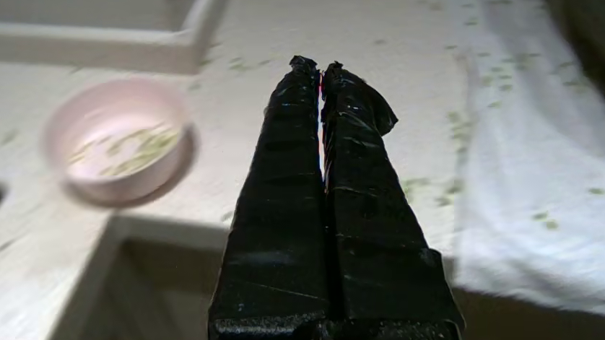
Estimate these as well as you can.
1. Hey, how wide's the small pale pink bowl seen at (123,105)?
Approximately 119 mm.
2. What is the distance between the camera and the small pale pink bowl seen at (123,105)?
Approximately 433 mm.
